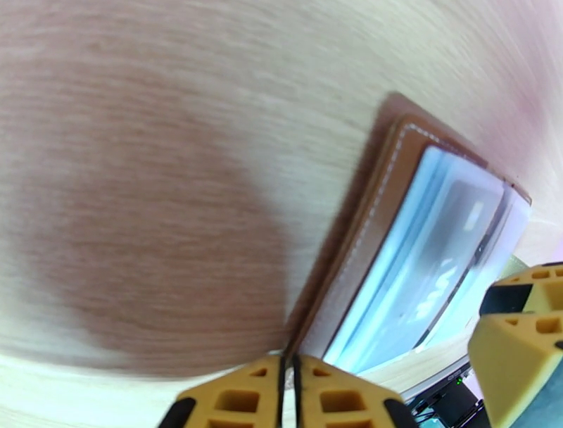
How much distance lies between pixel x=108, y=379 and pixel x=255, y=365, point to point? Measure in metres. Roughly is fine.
approx. 0.05 metres

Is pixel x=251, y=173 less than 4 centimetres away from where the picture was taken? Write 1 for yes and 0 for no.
0

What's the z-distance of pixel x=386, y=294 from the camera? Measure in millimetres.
approx. 88 millimetres

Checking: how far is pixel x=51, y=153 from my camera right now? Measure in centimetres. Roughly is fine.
approx. 4 centimetres

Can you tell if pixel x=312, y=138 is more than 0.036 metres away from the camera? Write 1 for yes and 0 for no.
1

